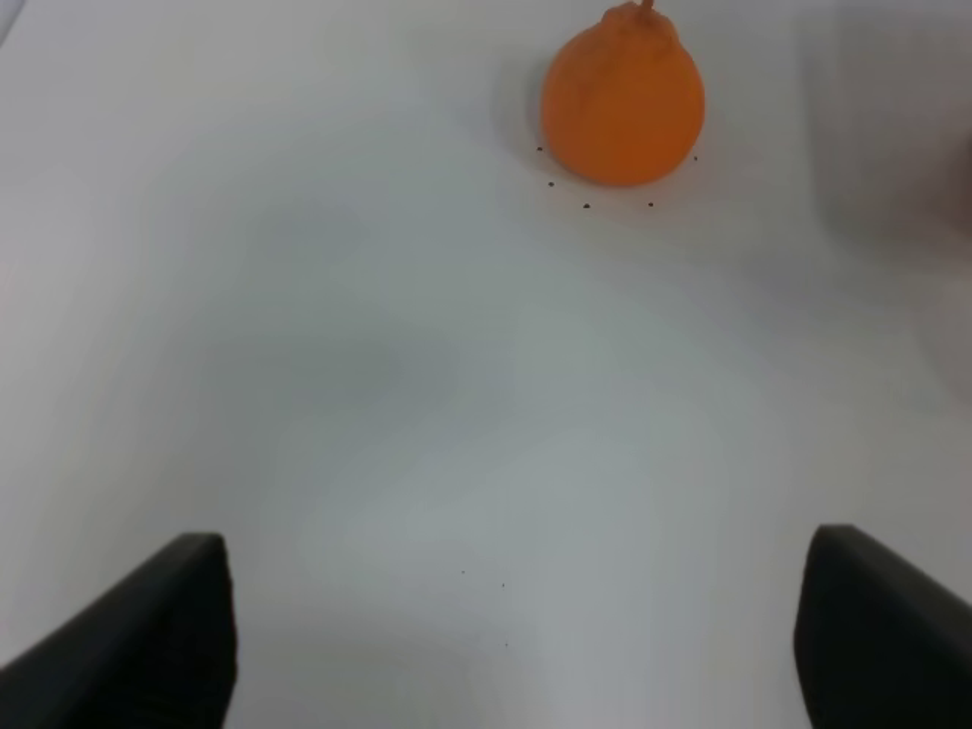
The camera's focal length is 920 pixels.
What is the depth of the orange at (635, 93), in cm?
43.3
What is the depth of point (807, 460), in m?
0.391
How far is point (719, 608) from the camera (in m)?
0.355
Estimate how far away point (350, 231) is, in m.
0.460
